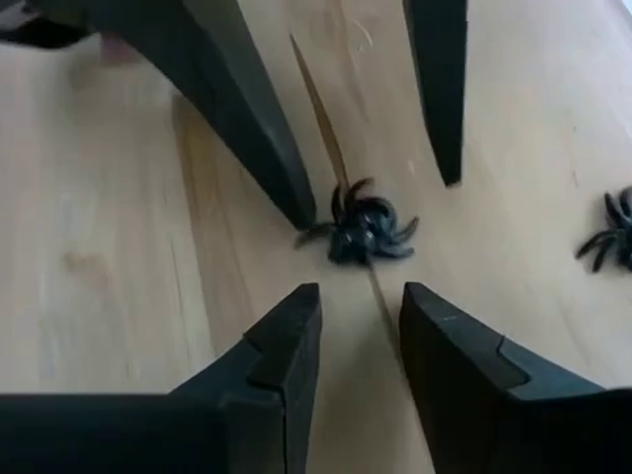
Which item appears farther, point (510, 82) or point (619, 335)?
point (510, 82)

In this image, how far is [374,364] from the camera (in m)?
0.105

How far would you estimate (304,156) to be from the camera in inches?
5.04

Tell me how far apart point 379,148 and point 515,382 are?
3.24 inches

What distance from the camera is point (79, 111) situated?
13.9cm

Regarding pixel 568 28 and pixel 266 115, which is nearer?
pixel 266 115

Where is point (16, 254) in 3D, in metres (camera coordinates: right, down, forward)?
(-0.084, 0.005, 0.121)

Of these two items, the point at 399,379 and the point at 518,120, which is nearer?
the point at 399,379

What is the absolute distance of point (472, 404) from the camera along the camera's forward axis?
0.068m

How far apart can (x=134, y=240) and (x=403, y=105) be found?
0.292 ft

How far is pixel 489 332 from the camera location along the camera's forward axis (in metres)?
0.078

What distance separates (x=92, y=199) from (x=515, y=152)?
0.409 ft

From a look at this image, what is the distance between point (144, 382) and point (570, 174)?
0.421 ft

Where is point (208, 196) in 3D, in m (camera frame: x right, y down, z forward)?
(-0.031, -0.012, 0.125)

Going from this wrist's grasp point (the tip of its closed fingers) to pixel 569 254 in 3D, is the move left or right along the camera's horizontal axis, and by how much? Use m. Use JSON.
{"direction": "right", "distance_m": 0.054}

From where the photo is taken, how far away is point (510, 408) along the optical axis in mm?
57

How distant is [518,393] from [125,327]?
0.308 feet

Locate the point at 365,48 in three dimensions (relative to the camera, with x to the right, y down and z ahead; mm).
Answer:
(16, -63, 142)

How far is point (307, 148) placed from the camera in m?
0.129

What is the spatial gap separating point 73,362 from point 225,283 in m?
0.043

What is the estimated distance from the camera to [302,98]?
0.136m

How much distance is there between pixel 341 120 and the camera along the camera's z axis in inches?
5.19

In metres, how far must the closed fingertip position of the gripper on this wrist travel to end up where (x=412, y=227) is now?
0.026

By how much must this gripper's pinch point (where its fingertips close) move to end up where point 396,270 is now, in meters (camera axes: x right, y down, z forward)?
(0.008, -0.010, 0.004)

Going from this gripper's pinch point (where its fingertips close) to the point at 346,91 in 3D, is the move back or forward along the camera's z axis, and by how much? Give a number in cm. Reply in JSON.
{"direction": "forward", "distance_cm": 2.7}
